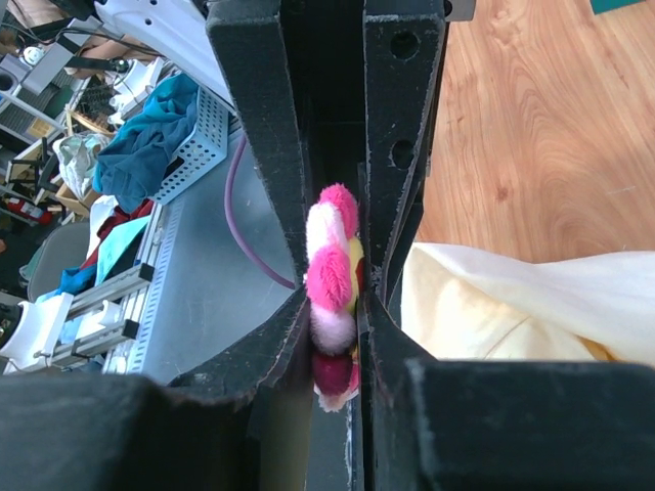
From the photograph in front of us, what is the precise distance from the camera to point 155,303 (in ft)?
2.532

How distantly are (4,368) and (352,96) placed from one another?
3.477ft

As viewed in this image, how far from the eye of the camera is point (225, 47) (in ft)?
0.399

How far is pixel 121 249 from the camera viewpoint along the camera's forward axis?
1067 mm

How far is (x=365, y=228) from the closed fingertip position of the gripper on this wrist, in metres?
0.025

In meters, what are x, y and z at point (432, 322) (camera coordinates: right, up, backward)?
(0.071, -0.052, -0.294)

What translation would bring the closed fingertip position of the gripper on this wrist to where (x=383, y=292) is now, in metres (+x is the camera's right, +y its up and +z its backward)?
(0.016, 0.001, -0.002)

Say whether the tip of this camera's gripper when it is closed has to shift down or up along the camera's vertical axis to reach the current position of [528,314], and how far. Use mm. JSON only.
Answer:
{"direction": "down", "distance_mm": 22}

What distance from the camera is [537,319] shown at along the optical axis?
0.240m

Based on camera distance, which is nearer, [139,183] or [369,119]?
[369,119]

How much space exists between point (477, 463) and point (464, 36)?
0.652 m

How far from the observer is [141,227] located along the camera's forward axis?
1091 millimetres

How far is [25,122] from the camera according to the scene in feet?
12.947

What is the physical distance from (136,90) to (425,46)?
1383 millimetres

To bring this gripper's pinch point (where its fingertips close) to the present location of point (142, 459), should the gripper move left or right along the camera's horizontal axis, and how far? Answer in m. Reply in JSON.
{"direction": "left", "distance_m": 0.018}

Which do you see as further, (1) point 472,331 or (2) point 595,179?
(2) point 595,179

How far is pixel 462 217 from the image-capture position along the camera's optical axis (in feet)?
1.482

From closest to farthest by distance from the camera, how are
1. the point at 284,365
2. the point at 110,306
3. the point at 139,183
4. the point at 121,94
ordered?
the point at 284,365 < the point at 139,183 < the point at 110,306 < the point at 121,94

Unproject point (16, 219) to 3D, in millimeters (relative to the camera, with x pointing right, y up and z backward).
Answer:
(-2884, 244, -4239)

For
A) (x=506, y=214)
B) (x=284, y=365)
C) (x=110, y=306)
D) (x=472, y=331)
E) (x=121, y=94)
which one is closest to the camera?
(x=284, y=365)

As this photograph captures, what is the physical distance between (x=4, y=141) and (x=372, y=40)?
194.34 inches

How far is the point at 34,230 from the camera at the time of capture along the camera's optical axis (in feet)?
13.539

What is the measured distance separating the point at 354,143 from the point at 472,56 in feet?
1.545

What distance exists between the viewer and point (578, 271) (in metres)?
0.281

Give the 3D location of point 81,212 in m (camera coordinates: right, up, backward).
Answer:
(-0.798, 0.108, -1.471)

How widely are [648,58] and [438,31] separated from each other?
1.361ft

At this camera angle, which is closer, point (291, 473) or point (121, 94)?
point (291, 473)
